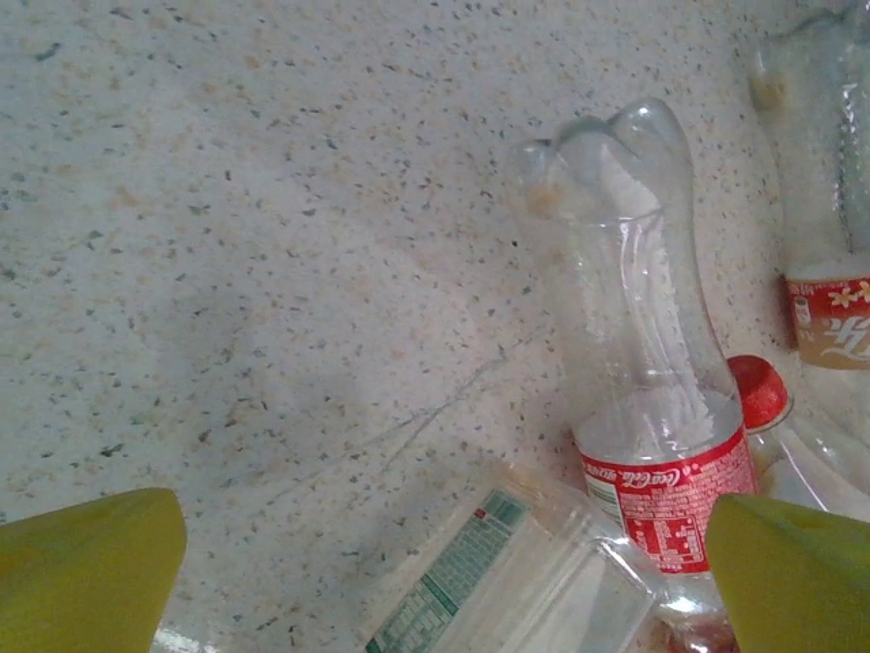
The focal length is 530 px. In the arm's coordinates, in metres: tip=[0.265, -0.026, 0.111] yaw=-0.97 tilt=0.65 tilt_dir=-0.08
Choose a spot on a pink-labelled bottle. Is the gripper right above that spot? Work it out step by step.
Pink-labelled bottle: at (602, 200)
Spot straight below the gripper: (319, 428)
Gap right in the image ≈ 0.076 m
Gap up in the image ≈ 0.075 m
Image right, in the arm's axes = (cos(yaw), sin(yaw)) = (cos(-0.97), sin(-0.97)) = (0.565, -0.825)
Image up, in the arm's axes = (-sin(yaw), cos(yaw)) = (0.825, 0.565)
Move = gap right · image right + gap up · image up = 0.076 · (0.565, -0.825) + 0.075 · (0.825, 0.565) = (0.105, -0.020) m
Target = tip + move = (0.265, -0.026) + (0.105, -0.020) = (0.370, -0.046) m
Distance to move = √(0.105² + (-0.020)²) = 0.107 m
Lined up (within 0.02 m)? 0.107 ≥ 0.02, so no
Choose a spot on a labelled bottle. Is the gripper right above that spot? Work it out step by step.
Labelled bottle: at (810, 71)
Spot straight below the gripper: (319, 428)
Gap right in the image ≈ 0.220 m
Gap up in the image ≈ 0.157 m
Image right, in the arm's axes = (cos(yaw), sin(yaw)) = (cos(-0.97), sin(-0.97)) = (0.565, -0.825)
Image up, in the arm's axes = (-sin(yaw), cos(yaw)) = (0.825, 0.565)
Move = gap right · image right + gap up · image up = 0.220 · (0.565, -0.825) + 0.157 · (0.825, 0.565) = (0.254, -0.093) m
Target = tip + move = (0.265, -0.026) + (0.254, -0.093) = (0.519, -0.119) m
Distance to move = √(0.254² + (-0.093)²) = 0.270 m
Lined up (within 0.02 m)? 0.270 ≥ 0.02, so no
